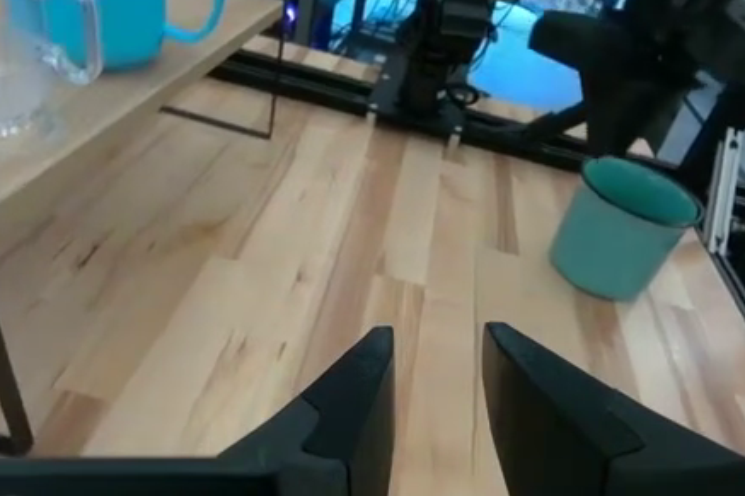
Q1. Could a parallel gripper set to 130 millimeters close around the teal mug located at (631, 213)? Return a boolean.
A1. true

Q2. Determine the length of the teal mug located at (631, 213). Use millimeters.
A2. 131 millimeters

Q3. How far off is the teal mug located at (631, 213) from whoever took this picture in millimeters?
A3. 452 millimeters

